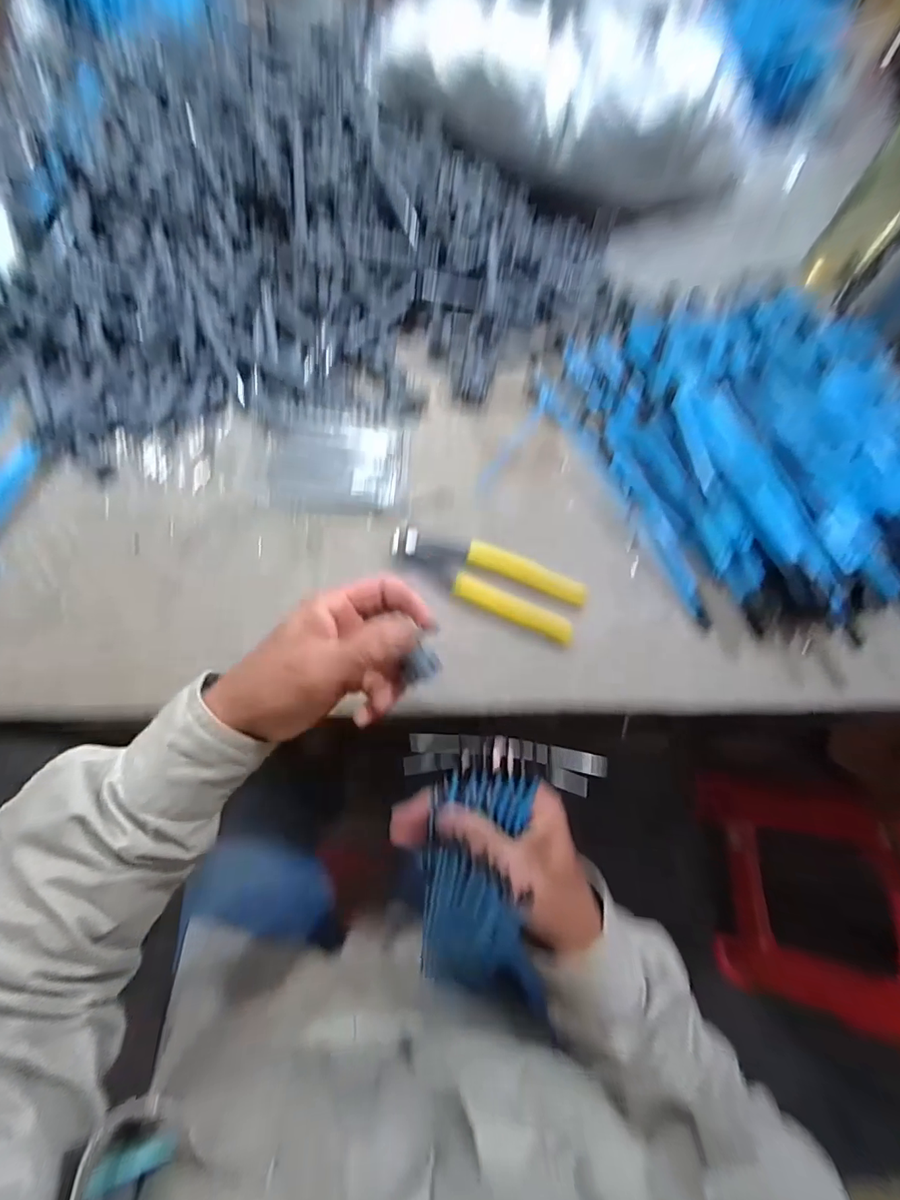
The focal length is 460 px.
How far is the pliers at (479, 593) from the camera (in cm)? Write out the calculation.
Opposite edges: (398, 528), (579, 609)
Real span across the line of sight ≈ 16.9 cm
Span in the image = √((579 − 398)² + (609 − 528)²) = 198 px
Depth = focal length × real span / span in the image = 460 × 16.9 / 198 = 39.3 cm
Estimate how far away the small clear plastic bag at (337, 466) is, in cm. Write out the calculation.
Opposite edges: (267, 466), (406, 466)
Real span across the line of sight ≈ 13.2 cm
Span in the image = 406 − 267 = 139 px
Depth = focal length × real span / span in the image = 460 × 13.2 / 139 = 43.7 cm
